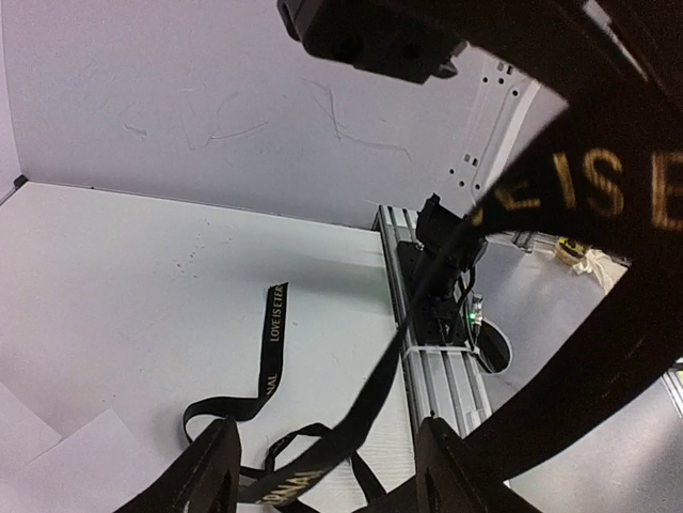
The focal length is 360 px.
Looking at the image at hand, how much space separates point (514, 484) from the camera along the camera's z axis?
29.3 cm

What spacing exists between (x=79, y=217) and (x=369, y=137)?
0.50 m

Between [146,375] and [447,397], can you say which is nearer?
[146,375]

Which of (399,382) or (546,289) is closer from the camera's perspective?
(399,382)

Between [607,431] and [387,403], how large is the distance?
0.32 metres

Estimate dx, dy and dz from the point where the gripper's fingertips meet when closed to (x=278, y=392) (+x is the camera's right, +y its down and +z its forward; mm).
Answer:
(-57, 97, 264)

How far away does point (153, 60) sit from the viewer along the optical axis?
467 millimetres

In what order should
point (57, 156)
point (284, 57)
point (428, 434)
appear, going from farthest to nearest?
1. point (57, 156)
2. point (284, 57)
3. point (428, 434)

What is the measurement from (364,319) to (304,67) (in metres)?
0.37

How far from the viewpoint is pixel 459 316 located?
46.0 cm

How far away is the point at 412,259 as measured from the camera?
0.55 meters

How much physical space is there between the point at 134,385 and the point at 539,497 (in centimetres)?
44.3

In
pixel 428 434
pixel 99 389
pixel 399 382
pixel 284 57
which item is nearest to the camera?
pixel 428 434

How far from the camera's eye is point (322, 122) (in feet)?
1.79

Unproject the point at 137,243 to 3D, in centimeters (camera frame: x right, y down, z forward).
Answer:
(-28.7, -1.0, 48.2)

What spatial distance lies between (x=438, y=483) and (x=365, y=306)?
0.41 meters

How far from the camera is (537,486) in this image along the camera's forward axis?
0.29 meters

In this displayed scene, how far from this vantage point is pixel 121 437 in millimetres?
233

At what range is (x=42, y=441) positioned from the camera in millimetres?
201

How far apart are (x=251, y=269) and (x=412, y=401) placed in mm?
271

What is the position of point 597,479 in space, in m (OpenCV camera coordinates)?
(0.319, 0.276, 0.295)

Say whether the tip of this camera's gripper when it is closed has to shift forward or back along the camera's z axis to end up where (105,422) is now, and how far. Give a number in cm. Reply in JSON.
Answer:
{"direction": "forward", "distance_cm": 14.3}

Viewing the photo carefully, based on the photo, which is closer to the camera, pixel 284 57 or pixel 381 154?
pixel 284 57

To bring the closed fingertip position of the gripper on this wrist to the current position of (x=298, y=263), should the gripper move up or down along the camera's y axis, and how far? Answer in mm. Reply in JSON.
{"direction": "up", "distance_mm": 32}

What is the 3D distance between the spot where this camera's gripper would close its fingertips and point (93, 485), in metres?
0.25

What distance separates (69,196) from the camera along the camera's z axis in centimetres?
53.2

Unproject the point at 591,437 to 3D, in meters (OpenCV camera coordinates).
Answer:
(0.334, 0.242, 0.342)
